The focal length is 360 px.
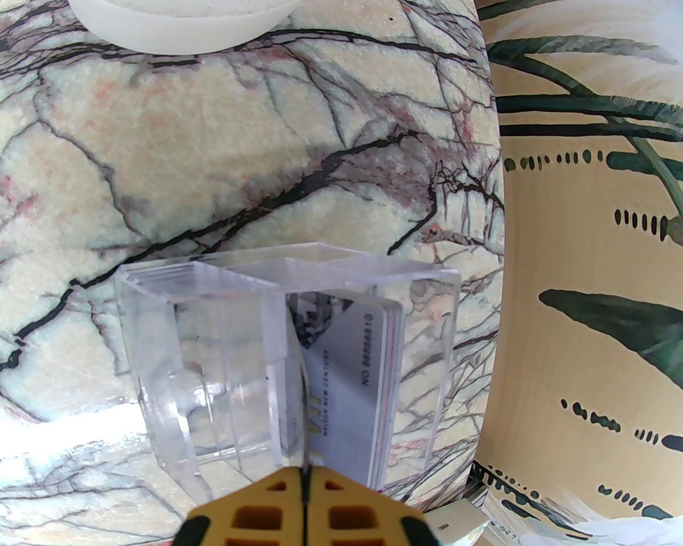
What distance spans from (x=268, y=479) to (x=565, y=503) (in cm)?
42.3

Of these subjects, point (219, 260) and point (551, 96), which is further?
point (551, 96)

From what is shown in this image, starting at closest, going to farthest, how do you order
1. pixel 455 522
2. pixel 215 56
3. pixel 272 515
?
pixel 272 515 → pixel 215 56 → pixel 455 522

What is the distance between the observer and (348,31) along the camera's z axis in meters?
0.15

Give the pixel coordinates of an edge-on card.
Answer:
[306, 426]

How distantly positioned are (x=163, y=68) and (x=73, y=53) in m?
0.04

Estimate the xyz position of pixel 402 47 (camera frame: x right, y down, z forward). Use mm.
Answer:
(53, -129, 165)

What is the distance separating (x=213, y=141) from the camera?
0.440 ft

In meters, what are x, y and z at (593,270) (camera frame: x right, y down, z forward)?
(0.241, -0.005, 0.226)

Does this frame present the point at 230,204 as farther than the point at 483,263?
No

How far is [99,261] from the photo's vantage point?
12.3 centimetres

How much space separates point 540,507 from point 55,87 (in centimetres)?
56.9

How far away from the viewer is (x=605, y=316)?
22.1 cm

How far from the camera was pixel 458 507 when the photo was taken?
0.997 feet

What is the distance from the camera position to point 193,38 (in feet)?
0.35

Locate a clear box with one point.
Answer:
(212, 346)

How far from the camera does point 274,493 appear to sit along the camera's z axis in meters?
0.07

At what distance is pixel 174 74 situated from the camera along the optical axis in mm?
120

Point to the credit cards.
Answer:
(367, 367)

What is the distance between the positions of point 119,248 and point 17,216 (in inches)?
1.89
